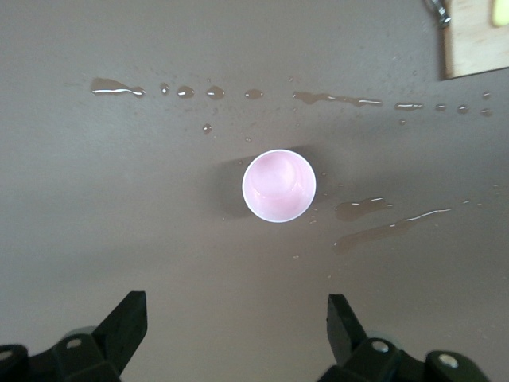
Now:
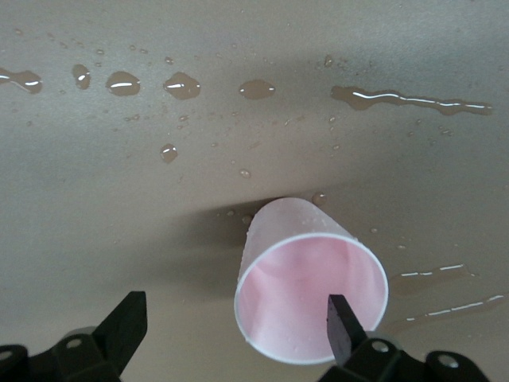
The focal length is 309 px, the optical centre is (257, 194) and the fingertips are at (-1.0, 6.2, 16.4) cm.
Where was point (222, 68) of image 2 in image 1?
[236, 83]
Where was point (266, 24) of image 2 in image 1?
[259, 61]
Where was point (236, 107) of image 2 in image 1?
[243, 103]
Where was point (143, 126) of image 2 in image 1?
[194, 114]
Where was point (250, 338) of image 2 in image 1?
[252, 210]
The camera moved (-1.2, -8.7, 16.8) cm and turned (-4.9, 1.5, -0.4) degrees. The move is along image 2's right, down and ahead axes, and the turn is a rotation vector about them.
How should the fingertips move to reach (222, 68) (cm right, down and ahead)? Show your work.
Match in image 1: (236, 83)
Lens distortion: small
Without the rotation = (236, 83) rotated by (4.9, -1.5, 0.4) degrees = (228, 52)
Disparity in y = 52 - 68 = -16 px
Pixels from centre = 52 - 194 = -142 px
Depth = (focal length · move down - pixels from centre · move ahead) / disparity = (309 · (-8.7) - (-142) · 16.8) / (-16) = (-2688.3 - (-2385.6)) / (-16) = -302.7 / (-16) = 18.9 cm
Right of the camera = (x - centre x) · depth / focal length = (222 - 257) · 18.9 / 309 = -2.1 cm
Down from the camera = (y - centre y) · depth / focal length = (68 - 194) · 18.9 / 309 = -7.7 cm
From the fingertips = (right, down, depth) - fingertips = (-2.1, -7.7, 18.9) - (-1.0, 6.2, 16.4) = (-1.1, -13.9, 2.5) cm
Would closing now pinch that exact spot? no
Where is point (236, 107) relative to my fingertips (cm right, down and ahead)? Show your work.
Match in image 1: (243, 103)
Lens distortion: small
Without the rotation = (243, 103) rotated by (4.9, -1.5, 0.4) degrees = (235, 73)
Disparity in y = 73 - 107 = -34 px
Pixels from centre = 73 - 194 = -121 px
Depth = (focal length · move down - pixels from centre · move ahead) / disparity = (309 · (-8.7) - (-121) · 16.8) / (-34) = (-2688.3 - (-2032.8)) / (-34) = -655.5 / (-34) = 19.3 cm
Right of the camera = (x - centre x) · depth / focal length = (236 - 257) · 19.3 / 309 = -1.3 cm
Down from the camera = (y - centre y) · depth / focal length = (107 - 194) · 19.3 / 309 = -5.4 cm
From the fingertips = (right, down, depth) - fingertips = (-1.3, -5.4, 19.3) - (-1.0, 6.2, 16.4) = (-0.3, -11.6, 2.9) cm
Would closing now pinch that exact spot? no
